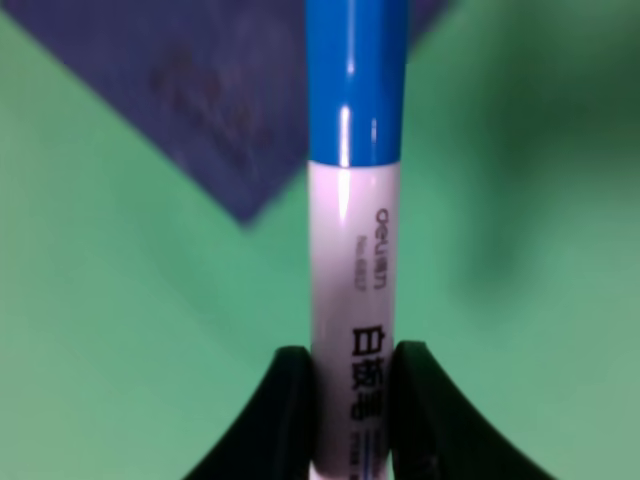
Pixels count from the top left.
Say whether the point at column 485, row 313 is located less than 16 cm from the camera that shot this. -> no
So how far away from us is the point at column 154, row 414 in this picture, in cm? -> It's 28 cm away.
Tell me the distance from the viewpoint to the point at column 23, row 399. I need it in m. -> The depth is 0.29 m.
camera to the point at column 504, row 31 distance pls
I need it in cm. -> Looks like 21 cm.
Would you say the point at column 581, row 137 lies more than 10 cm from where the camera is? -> yes
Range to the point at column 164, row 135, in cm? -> The depth is 22 cm.
